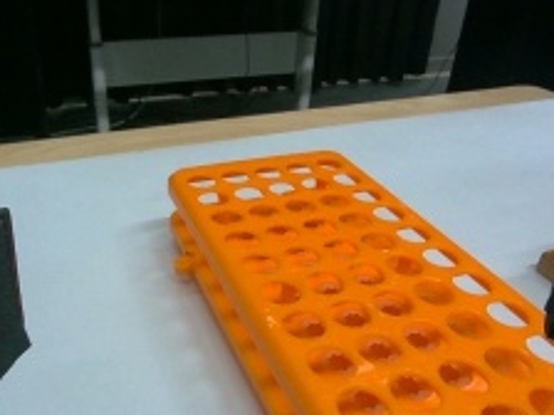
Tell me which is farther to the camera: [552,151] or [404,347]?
[552,151]

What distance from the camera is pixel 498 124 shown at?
0.59 metres

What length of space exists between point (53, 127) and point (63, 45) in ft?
1.11

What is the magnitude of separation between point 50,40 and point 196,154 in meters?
1.85

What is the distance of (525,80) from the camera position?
1.45m

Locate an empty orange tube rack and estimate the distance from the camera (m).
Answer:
[377, 322], 0.230 m

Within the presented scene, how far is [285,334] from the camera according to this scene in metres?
0.22

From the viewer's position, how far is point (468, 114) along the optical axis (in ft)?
2.02

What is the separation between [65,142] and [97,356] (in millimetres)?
317

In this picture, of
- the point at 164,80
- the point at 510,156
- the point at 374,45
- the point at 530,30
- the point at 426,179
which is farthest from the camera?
the point at 374,45

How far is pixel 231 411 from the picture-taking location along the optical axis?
0.795 feet

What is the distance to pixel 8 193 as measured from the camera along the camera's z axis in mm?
390

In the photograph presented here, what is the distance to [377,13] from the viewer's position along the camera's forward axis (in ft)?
8.35

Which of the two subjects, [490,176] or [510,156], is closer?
[490,176]

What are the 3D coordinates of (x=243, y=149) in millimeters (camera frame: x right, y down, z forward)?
(-31, -53, 489)

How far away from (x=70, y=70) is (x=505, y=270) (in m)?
2.10

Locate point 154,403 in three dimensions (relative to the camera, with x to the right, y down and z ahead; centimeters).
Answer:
(-5.6, 9.0, 24.1)

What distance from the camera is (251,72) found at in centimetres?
196.1
